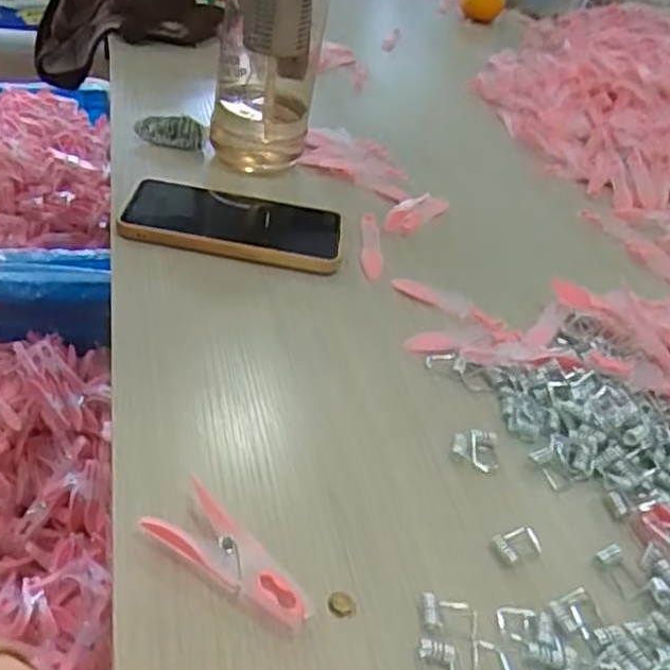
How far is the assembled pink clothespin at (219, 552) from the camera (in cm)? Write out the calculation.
Endpoints: (193, 498), (310, 615)
Real size: about 7.0 cm
Apparent size = sqrt((310 - 193)^2 + (615 - 498)^2) = 165 px
Focal length: about 740 px
Distance = focal length * real size / apparent size = 740 * 7.0 / 165 = 31.4 cm
